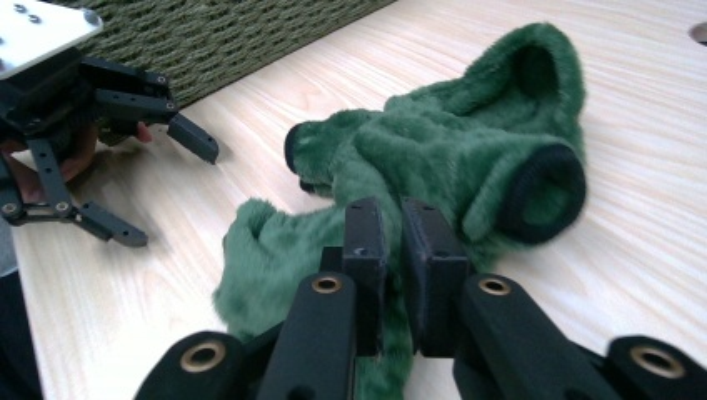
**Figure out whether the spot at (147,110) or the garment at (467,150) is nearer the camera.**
the garment at (467,150)

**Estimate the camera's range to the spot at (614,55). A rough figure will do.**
~0.30 meters

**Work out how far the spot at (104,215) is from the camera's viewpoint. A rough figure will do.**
~0.22 meters

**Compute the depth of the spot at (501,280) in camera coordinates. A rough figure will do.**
~0.07 meters

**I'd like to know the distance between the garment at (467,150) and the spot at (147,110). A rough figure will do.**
~0.22 meters

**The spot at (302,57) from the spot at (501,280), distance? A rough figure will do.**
~0.35 meters

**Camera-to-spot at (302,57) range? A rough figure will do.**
~0.37 meters

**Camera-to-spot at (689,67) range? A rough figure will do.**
~0.27 meters

